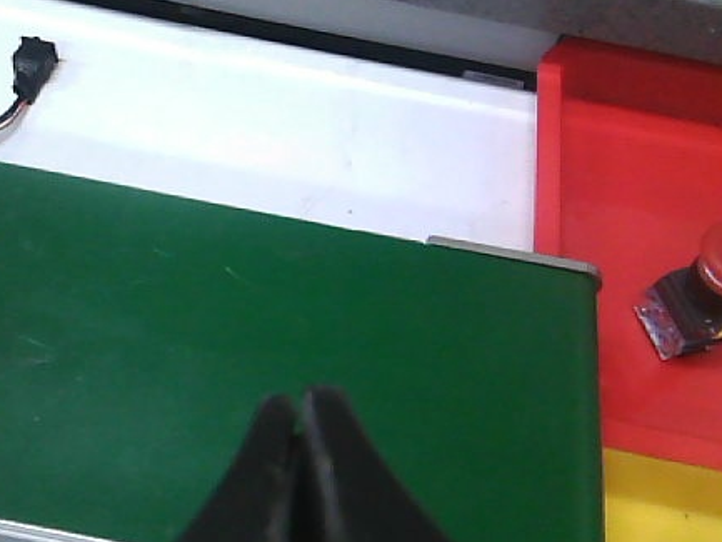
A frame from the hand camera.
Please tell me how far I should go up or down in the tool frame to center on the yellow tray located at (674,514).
down by 182 mm
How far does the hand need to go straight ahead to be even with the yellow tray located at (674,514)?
213 mm
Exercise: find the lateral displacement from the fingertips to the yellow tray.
right by 170 mm
